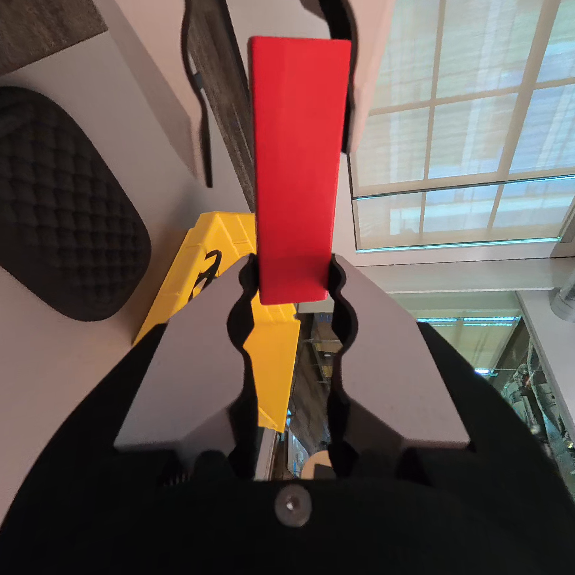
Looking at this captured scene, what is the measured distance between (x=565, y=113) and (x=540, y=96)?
0.259 metres

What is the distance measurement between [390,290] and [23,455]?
11.515 feet

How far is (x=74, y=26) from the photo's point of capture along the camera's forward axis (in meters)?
1.123

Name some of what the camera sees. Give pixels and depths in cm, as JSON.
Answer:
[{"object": "long red block", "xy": [296, 158], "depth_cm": 10.3}]

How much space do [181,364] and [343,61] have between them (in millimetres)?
96

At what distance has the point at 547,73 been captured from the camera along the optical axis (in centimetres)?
220.4

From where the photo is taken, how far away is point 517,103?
2.377 meters

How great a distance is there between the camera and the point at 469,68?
2.260m

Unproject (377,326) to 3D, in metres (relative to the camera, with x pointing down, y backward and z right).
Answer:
(0.011, -0.091, 0.026)

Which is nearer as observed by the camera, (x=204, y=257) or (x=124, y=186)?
(x=124, y=186)

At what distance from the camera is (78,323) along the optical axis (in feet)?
0.952

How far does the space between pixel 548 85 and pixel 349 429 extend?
10.756 feet

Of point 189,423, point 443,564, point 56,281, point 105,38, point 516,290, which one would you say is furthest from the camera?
point 516,290

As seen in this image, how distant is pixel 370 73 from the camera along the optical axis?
0.102 meters

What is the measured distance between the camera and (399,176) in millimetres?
2960

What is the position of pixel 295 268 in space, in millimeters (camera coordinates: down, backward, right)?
(-8, -126, 3)

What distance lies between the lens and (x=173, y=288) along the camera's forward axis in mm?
361

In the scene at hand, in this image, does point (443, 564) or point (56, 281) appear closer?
point (443, 564)
